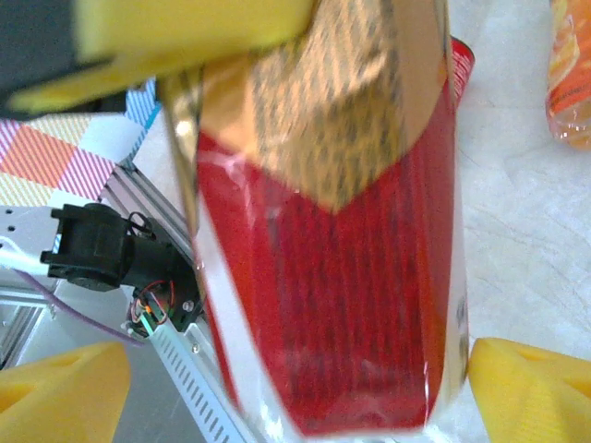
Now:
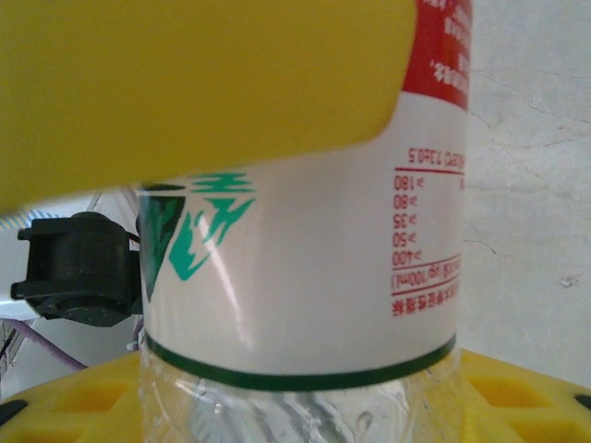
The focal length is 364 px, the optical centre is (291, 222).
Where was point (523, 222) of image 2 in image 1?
hidden
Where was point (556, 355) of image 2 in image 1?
hidden
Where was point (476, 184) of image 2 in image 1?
hidden
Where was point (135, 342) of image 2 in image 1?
[128, 321]
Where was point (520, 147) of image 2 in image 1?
hidden
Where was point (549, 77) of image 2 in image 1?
hidden
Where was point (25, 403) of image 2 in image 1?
on the gripper
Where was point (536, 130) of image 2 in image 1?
hidden
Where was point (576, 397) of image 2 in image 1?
on the gripper
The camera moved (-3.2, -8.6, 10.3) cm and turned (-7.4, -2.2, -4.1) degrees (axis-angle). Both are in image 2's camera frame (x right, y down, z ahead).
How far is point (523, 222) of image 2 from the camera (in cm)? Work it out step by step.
Same point in image 1: hidden, so can't triangulate
Depth ~ 21.2 cm
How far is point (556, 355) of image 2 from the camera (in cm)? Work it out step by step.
Same point in image 1: hidden, so can't triangulate
Depth ~ 18.9 cm
